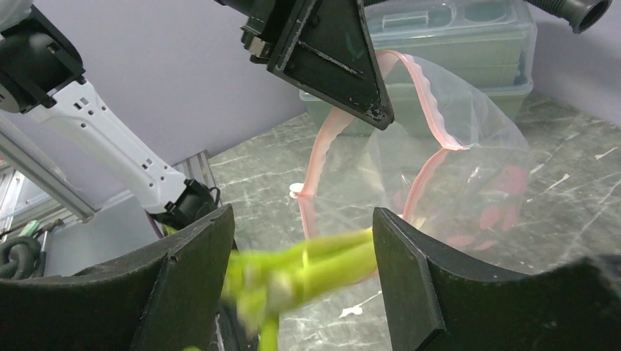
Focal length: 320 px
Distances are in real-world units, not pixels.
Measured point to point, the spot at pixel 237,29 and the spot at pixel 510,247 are 642 mm apart.
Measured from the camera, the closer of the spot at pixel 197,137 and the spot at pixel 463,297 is the spot at pixel 463,297.
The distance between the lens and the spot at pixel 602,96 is 574 mm.
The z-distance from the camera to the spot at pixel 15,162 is 602 mm.
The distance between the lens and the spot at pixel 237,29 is 664 mm.
